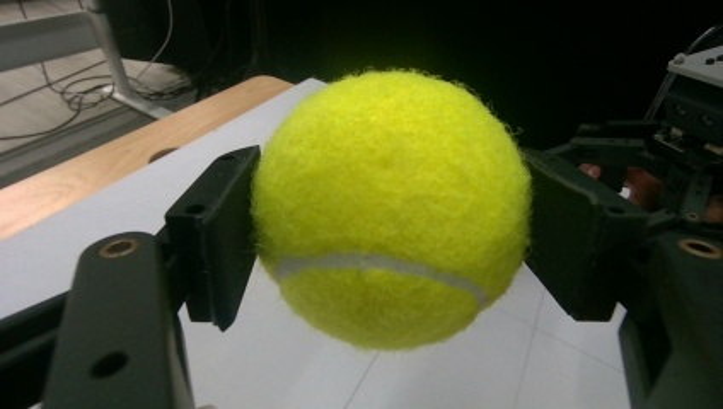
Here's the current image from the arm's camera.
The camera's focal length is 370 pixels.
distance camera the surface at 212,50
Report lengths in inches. Maybe 65.8 in.
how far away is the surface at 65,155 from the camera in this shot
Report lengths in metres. Estimated at 1.446 m.
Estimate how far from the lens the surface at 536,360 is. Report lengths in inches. Roughly 10.3 in.
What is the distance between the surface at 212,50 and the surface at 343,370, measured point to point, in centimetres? approx 176.9 cm
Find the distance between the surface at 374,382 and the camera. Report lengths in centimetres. Maybe 24.1 cm.
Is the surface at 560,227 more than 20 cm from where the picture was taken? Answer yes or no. no
